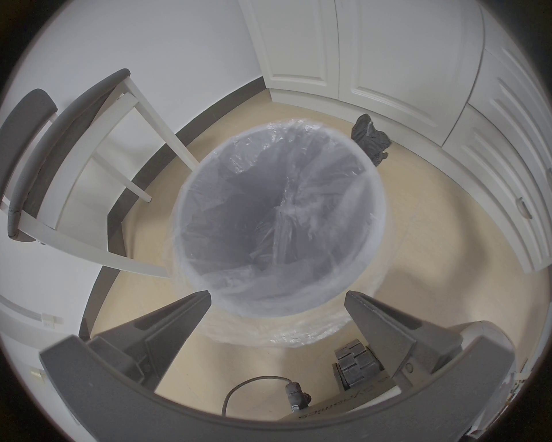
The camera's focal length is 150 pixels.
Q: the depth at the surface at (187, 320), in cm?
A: 6.3 centimeters
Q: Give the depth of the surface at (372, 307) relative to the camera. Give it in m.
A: 0.063 meters
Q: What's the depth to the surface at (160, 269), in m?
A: 0.267 meters
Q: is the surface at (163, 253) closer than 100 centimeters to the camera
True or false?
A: true
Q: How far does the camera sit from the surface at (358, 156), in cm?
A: 14.6 centimeters
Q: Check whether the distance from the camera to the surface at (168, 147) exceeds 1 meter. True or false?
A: false
